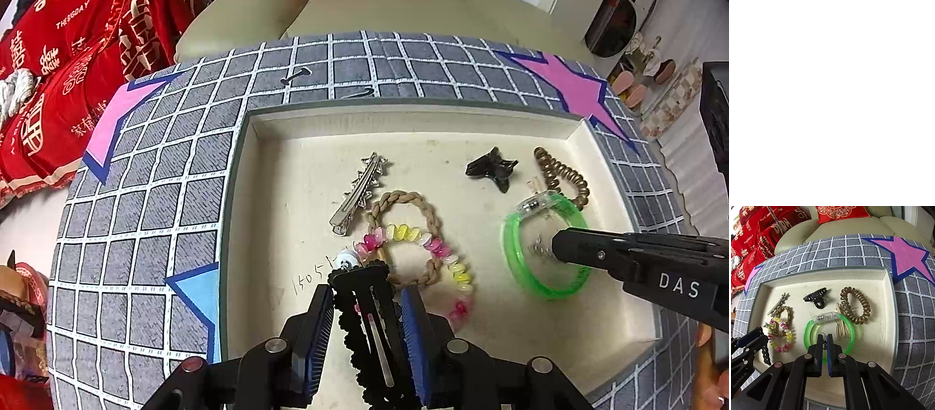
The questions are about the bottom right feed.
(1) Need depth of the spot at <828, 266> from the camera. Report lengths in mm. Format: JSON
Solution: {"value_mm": 194}
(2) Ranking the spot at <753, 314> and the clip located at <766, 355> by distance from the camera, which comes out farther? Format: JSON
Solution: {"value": "spot at <753, 314>"}
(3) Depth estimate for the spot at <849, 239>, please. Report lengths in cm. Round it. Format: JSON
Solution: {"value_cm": 21}
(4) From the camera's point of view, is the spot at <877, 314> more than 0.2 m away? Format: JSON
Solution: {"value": false}
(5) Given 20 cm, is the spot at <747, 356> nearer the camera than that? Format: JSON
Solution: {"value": true}
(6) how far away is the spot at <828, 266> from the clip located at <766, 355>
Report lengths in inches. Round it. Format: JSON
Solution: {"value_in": 9}
